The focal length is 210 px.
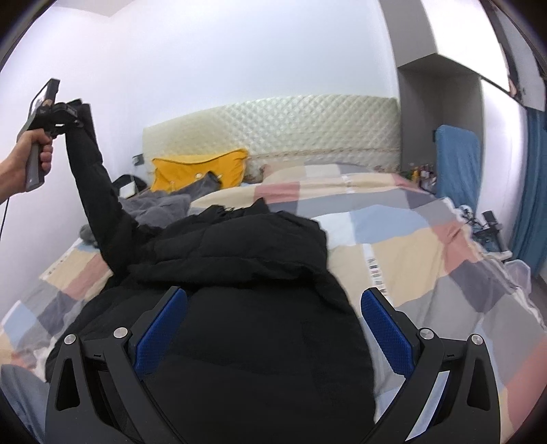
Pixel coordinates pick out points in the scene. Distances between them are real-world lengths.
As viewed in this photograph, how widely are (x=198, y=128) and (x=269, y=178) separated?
0.589 metres

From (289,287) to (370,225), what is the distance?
0.348 meters

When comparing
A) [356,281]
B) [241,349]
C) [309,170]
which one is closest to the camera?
[241,349]

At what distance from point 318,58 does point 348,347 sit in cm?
140.0

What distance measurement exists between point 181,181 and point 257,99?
0.677m

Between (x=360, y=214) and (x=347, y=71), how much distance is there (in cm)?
100.3

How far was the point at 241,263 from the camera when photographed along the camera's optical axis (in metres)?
0.346

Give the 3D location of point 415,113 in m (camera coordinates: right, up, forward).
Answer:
(0.917, 0.727, 0.952)

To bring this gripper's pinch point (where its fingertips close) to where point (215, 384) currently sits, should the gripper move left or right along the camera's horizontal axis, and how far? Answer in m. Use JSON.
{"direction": "left", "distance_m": 0.062}

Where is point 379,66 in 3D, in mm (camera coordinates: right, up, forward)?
(690, 1028, 910)

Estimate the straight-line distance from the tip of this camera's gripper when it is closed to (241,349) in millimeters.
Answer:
156

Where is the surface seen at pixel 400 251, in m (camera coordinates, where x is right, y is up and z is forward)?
(0.316, -0.059, 0.444)

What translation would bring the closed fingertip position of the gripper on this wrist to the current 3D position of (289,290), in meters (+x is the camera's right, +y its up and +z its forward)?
(0.029, -0.070, 0.214)

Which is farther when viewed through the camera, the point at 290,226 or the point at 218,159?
the point at 218,159

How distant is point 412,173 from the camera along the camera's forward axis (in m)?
1.083

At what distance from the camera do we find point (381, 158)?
109.7 centimetres

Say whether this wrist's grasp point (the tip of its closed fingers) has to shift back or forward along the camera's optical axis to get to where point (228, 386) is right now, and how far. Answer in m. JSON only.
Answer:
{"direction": "forward", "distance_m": 0.048}

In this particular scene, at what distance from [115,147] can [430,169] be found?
2.429 meters

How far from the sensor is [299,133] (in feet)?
3.622

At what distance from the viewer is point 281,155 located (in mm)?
1164

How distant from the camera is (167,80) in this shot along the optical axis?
1071mm

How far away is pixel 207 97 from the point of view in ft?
3.674

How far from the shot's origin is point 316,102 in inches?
40.18

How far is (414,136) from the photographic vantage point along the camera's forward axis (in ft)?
3.346

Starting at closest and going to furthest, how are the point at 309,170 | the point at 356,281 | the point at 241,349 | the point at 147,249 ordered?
the point at 241,349, the point at 356,281, the point at 147,249, the point at 309,170

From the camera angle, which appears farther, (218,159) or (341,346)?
(218,159)

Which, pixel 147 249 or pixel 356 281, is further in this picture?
pixel 147 249
